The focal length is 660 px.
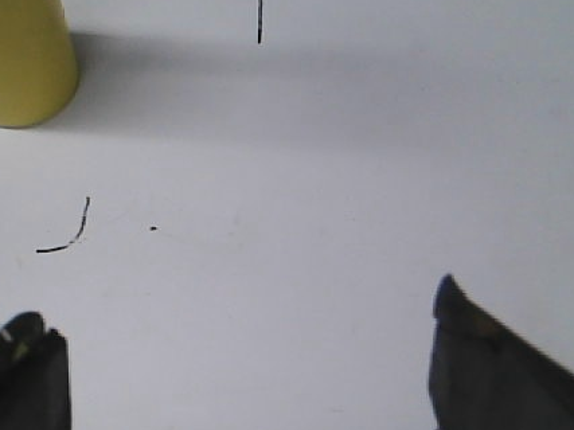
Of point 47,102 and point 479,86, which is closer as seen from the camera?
point 47,102

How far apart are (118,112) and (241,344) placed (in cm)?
13.9

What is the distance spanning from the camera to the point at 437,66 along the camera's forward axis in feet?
1.27

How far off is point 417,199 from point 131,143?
0.15 meters

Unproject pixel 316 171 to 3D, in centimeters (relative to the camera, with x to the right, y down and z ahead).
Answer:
(1.6, -2.3, 35.0)

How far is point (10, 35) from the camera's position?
0.886ft

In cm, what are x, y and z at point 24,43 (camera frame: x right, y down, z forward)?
(-11.5, -7.5, 28.0)

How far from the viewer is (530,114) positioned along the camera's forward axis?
383 millimetres

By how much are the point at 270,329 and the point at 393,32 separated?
0.632 ft

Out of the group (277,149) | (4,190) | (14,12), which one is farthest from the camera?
(277,149)

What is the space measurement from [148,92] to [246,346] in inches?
5.77

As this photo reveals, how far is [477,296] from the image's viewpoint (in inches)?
13.25

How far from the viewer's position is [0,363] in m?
0.09

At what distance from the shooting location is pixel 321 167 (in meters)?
0.35

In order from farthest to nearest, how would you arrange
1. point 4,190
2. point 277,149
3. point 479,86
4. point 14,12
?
point 479,86
point 277,149
point 4,190
point 14,12

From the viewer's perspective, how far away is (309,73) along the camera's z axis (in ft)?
1.23

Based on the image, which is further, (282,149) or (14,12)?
(282,149)

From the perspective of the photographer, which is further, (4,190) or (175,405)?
(4,190)

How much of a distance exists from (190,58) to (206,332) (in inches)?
6.09

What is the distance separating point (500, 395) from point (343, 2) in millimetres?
340

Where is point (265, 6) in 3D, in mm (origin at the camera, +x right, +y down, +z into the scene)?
(-13, -124, 388)

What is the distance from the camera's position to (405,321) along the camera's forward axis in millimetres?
326

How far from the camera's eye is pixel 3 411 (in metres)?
0.09
